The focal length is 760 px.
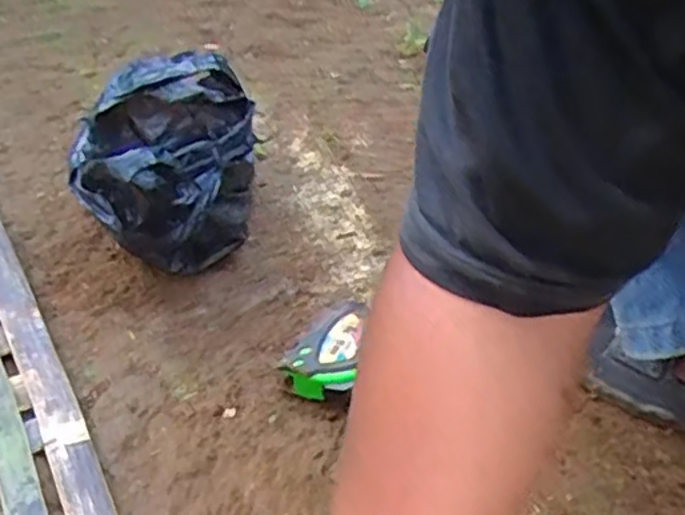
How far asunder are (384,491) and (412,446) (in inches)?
1.10

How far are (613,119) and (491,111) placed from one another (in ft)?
0.137

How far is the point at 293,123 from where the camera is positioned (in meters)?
0.831

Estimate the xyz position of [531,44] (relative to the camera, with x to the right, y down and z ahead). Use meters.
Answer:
(0.062, -0.070, 0.250)

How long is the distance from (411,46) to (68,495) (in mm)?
672

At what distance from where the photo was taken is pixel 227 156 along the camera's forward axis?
625 millimetres

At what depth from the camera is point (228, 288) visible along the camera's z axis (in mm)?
652

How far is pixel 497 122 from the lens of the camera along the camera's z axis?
26.5 cm

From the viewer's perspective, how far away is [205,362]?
1.954 ft

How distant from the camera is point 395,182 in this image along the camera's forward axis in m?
0.776

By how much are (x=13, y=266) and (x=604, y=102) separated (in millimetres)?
533

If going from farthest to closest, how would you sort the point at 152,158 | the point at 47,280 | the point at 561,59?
the point at 47,280 > the point at 152,158 > the point at 561,59

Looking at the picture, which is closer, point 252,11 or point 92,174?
point 92,174

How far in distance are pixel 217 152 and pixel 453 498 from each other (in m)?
0.390

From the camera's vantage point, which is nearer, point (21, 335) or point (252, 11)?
point (21, 335)

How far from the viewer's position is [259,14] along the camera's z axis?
100.5 centimetres

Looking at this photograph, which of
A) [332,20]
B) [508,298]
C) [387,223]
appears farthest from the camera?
[332,20]

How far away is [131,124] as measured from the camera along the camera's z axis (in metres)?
0.697

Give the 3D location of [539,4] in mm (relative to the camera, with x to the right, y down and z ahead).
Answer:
(64, -82, 246)

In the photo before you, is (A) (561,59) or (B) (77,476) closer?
(A) (561,59)

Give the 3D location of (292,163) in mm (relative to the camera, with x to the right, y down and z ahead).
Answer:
(-52, -97, 780)

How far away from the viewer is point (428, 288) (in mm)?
303

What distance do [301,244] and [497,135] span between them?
1.457 feet
